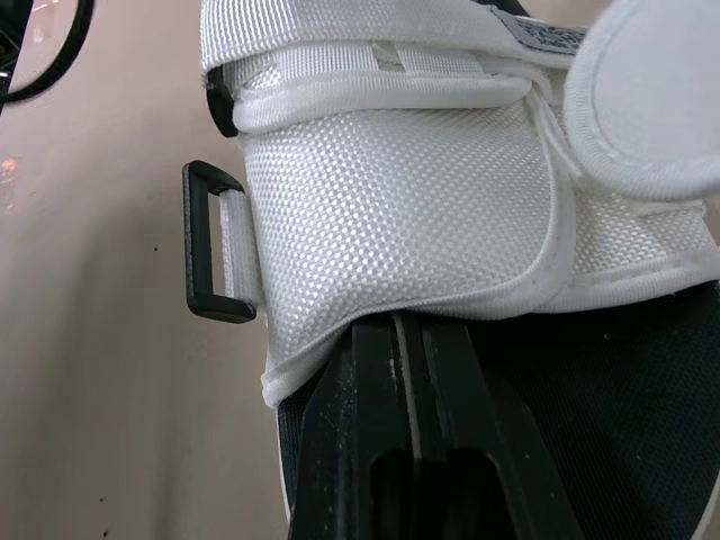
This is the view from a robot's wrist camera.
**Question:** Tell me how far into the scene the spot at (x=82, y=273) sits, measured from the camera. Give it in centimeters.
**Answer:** 21.5 centimetres

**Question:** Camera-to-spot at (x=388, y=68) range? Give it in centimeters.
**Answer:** 10.2 centimetres

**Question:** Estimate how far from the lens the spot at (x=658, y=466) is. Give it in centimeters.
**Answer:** 8.7 centimetres

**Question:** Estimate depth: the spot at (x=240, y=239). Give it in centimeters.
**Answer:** 9.9 centimetres

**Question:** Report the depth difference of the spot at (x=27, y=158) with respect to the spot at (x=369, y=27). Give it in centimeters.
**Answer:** 17.8 centimetres

